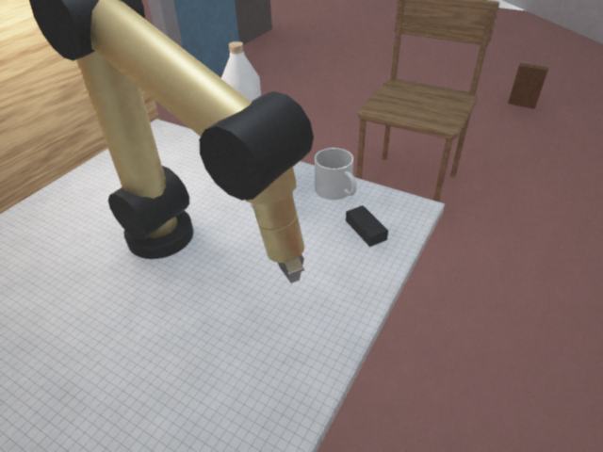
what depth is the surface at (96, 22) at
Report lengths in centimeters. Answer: 62.1 cm
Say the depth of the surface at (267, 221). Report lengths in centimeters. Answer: 65.2 cm
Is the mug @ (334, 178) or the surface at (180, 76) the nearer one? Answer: The surface at (180, 76)
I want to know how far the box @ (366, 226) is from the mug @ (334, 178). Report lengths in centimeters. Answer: 14.6 cm
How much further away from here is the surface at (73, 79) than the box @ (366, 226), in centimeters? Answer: 16.5 cm
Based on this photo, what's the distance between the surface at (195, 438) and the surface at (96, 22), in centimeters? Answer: 60.2 cm
